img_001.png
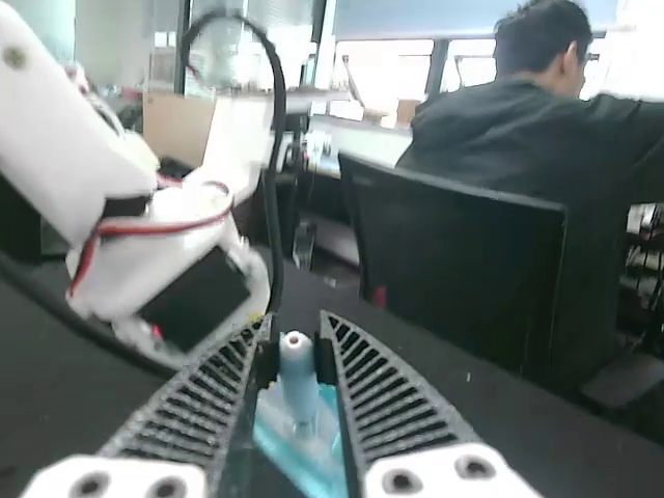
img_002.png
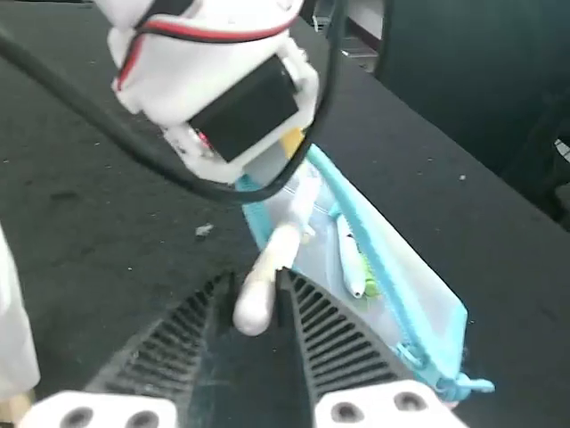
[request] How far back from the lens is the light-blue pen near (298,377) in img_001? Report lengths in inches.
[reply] 4.9
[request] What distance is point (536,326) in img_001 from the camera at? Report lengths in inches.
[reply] 24.5
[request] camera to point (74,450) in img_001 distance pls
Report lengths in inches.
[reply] 12.1
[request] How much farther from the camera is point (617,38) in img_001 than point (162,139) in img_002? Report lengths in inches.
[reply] 56.2
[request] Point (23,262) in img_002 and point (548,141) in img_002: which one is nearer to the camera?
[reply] point (23,262) in img_002
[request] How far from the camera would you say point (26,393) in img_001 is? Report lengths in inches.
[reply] 13.8
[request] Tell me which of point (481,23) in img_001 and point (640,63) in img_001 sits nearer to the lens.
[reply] point (640,63) in img_001
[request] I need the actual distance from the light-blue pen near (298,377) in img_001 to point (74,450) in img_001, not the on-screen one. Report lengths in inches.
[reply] 10.3
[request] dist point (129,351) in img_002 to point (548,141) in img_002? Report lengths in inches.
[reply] 26.4
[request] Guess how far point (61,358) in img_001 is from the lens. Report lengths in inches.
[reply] 15.6
